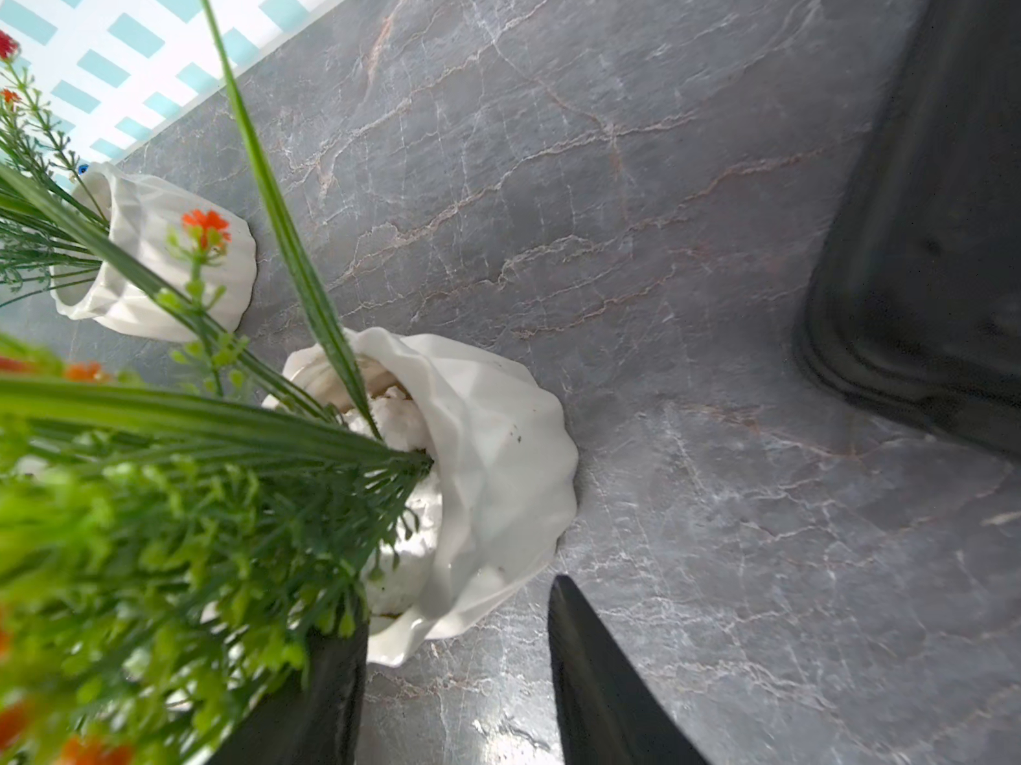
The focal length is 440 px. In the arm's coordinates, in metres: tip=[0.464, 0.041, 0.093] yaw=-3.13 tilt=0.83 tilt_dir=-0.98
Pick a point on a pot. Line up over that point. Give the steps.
Pot: at (144, 205)
Where the gripper would land: (571, 551)
Gap right in the image ≈ -0.205 m
Gap up in the image ≈ 0.154 m
Image right, in the arm's axes = (cos(yaw), sin(yaw)) = (cos(-3.13), sin(-3.13)) = (-1.000, -0.012)
Image up, in the arm's axes = (-sin(yaw), cos(yaw)) = (0.012, -1.000)
Move = gap right · image right + gap up · image up = -0.205 · (-1.000, -0.012) + 0.154 · (0.012, -1.000) = (0.207, -0.152) m
New position = tip + move = (0.464, 0.041) + (0.207, -0.152) = (0.671, -0.111) m
Length of the move = √(0.207² + (-0.152)²) = 0.257 m
Lined up to begin with (within 0.02 m)? 0.257 ≥ 0.02, so no
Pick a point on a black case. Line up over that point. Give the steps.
Black case: at (943, 329)
Where the gripper would land: (571, 551)
Gap right in the image ≈ 0.086 m
Gap up in the image ≈ 0.051 m
Image right, in the arm's axes = (cos(yaw), sin(yaw)) = (cos(-3.13), sin(-3.13)) = (-1.000, -0.012)
Image up, in the arm's axes = (-sin(yaw), cos(yaw)) = (0.012, -1.000)
Move = gap right · image right + gap up · image up = 0.086 · (-1.000, -0.012) + 0.051 · (0.012, -1.000) = (-0.085, -0.052) m
New position = tip + move = (0.464, 0.041) + (-0.085, -0.052) = (0.379, -0.011) m
Length of the move = √((-0.085)² + (-0.052)²) = 0.100 m
Lined up to begin with (within 0.02 m)? 0.100 ≥ 0.02, so no
